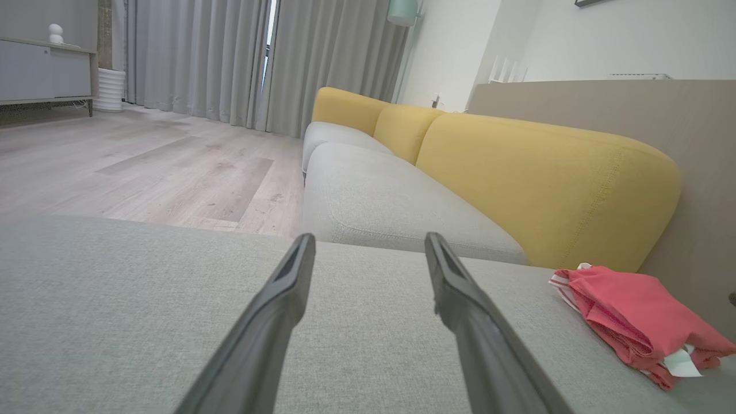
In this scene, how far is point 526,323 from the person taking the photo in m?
0.334

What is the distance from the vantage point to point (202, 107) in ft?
10.314

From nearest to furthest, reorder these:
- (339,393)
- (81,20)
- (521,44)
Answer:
(339,393) < (521,44) < (81,20)

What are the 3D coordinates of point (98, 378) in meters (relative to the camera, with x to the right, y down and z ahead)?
(-0.171, 0.100, 0.169)

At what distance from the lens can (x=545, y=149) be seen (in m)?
0.819

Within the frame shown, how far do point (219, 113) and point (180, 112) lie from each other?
41.7 centimetres

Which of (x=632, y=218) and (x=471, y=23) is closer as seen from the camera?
(x=632, y=218)

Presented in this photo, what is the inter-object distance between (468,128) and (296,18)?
9.120 feet

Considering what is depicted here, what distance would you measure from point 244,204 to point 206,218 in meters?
0.226

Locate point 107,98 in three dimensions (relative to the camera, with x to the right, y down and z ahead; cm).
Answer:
(-223.2, -104.3, 232.0)

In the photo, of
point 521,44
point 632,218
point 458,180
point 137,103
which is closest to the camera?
point 632,218

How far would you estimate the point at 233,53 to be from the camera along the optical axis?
3.002m

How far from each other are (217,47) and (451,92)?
2.573 meters

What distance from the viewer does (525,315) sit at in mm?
348

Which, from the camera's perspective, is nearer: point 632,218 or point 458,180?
point 632,218

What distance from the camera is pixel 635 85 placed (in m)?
0.858

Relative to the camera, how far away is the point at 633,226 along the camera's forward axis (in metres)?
0.682

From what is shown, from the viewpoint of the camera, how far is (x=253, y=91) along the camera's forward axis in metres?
3.171

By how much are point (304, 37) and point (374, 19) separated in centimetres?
81.9

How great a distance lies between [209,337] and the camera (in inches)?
8.50

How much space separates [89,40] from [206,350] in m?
3.451

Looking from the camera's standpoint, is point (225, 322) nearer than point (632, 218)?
Yes

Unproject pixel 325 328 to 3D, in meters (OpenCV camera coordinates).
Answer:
(-0.038, 0.098, 0.252)
